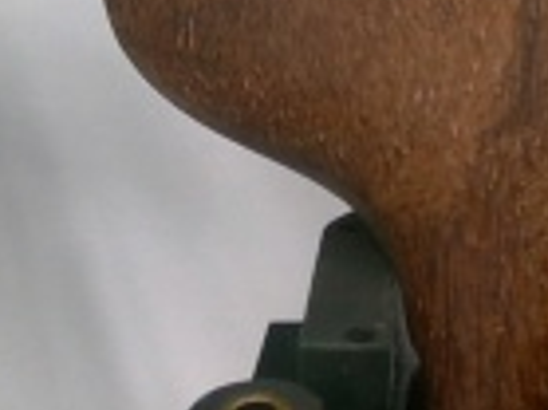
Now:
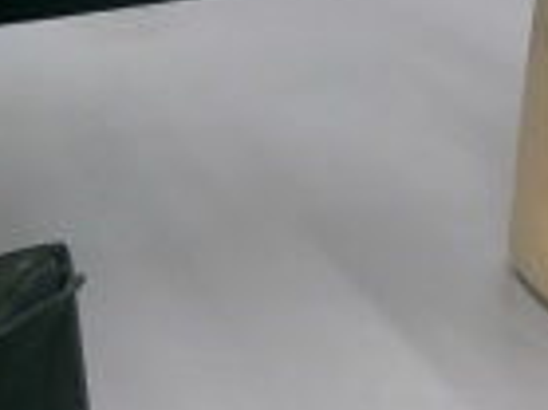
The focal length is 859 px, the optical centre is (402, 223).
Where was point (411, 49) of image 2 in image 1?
out of view
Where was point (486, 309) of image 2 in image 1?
out of view
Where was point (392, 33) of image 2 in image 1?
out of view
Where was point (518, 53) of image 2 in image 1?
out of view
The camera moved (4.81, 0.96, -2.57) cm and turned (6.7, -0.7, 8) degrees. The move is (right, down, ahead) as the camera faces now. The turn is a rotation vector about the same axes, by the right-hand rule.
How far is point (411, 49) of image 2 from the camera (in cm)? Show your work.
In image 1: out of view, so can't triangulate
Estimated depth ≈ 48.3 cm
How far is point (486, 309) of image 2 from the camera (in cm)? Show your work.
In image 1: out of view, so can't triangulate
Estimated depth ≈ 29.5 cm
